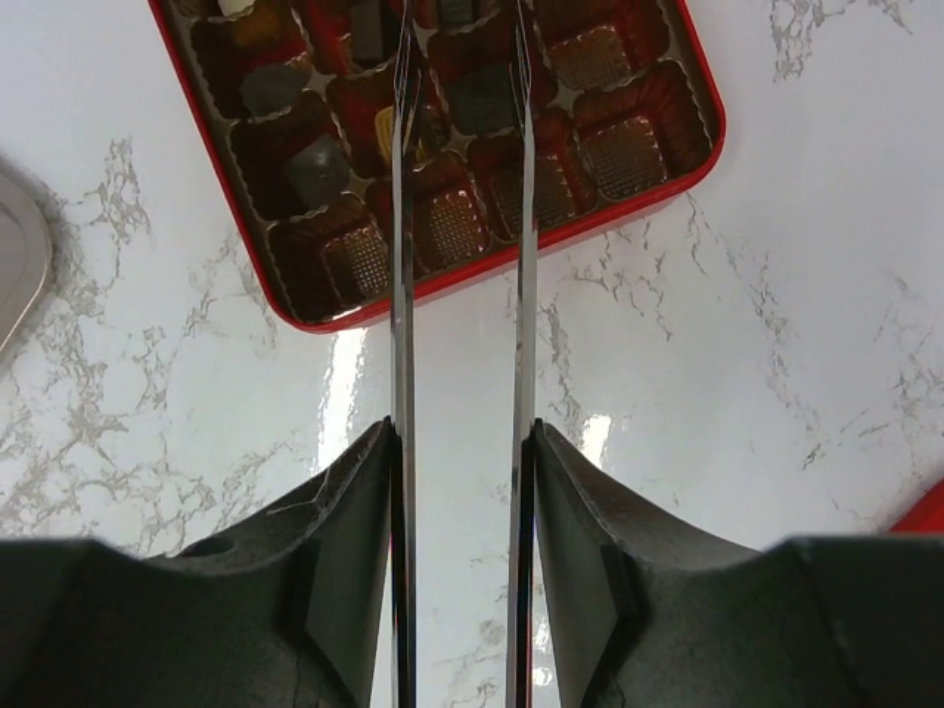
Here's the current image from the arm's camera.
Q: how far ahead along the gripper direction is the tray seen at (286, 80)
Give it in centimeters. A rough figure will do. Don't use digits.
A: Eighteen centimetres
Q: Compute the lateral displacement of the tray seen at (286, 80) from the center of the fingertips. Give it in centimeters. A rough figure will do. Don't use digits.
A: Eight centimetres left
